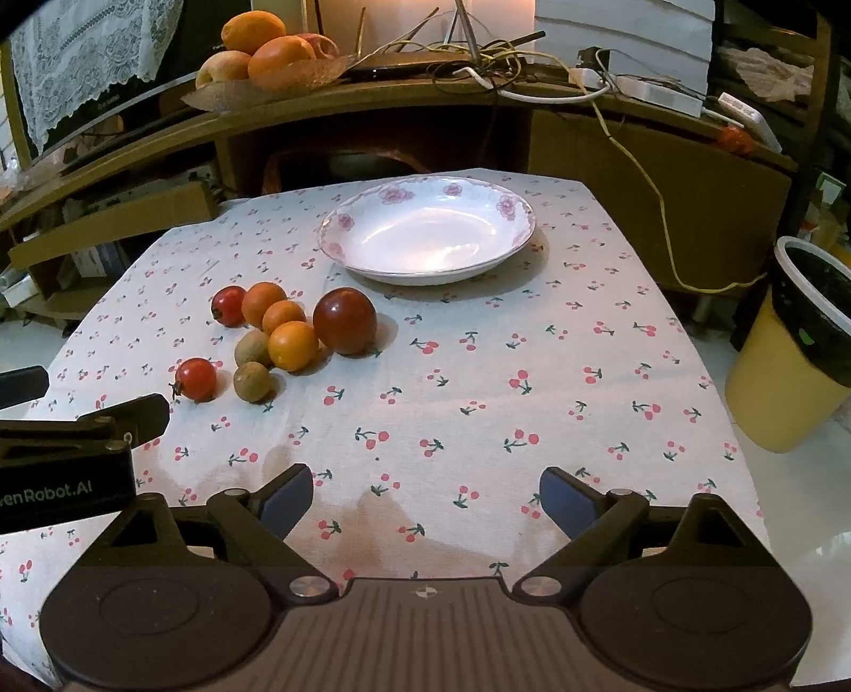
Can you estimate how wide the small brown round fruit at (x=344, y=315) actually is, in cm? Number only.
4
Based on this photo, what's the distance between the dark red round fruit at (x=226, y=306) and the white floral plate at (x=424, y=229), in cm? Number only.
18
Work out how far the dark red round fruit at (x=226, y=306) is from the camera's viewpoint. Measure in cm. Number only.
27
Which one's nearer, the white floral plate or the small brown round fruit at (x=344, y=315)?
small brown round fruit
